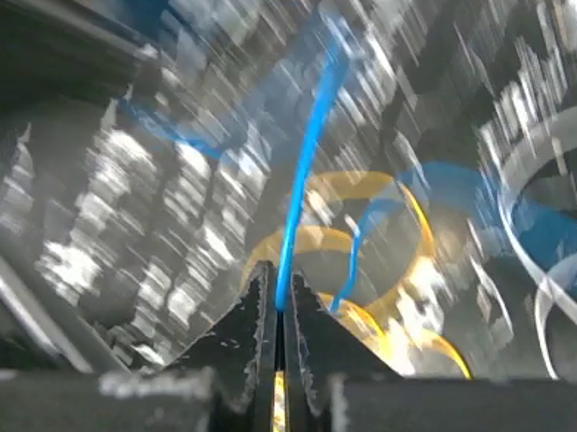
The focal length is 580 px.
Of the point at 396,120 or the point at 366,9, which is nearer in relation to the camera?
the point at 396,120

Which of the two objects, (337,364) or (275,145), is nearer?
(337,364)

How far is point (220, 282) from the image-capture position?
0.432 metres

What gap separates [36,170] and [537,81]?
48.0 centimetres

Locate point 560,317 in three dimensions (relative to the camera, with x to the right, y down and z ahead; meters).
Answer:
(0.142, 0.053, 0.303)

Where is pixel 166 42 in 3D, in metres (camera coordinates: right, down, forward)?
(-0.109, -0.155, 0.509)

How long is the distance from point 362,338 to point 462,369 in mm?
64

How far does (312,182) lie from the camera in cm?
40.1

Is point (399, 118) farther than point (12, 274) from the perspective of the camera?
No

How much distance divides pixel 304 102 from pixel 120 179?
0.640ft

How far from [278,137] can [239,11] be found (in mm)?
121

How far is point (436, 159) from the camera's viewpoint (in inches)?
13.95

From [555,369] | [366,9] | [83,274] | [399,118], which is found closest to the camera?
[555,369]

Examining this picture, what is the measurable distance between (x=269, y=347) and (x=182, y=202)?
1.263 feet

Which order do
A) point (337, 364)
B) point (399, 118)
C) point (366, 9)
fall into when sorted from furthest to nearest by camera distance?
point (366, 9) > point (399, 118) > point (337, 364)

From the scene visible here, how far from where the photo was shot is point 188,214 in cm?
46.1

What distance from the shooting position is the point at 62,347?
0.526 meters

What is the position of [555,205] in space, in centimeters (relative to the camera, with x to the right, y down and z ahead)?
(14.5, -0.6, 31.3)

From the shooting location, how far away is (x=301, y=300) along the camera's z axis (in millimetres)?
114

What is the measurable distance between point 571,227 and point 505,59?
107 mm

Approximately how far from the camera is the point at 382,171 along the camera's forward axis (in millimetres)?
373

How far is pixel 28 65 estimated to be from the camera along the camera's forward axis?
0.119 meters

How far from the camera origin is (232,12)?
47.0 centimetres
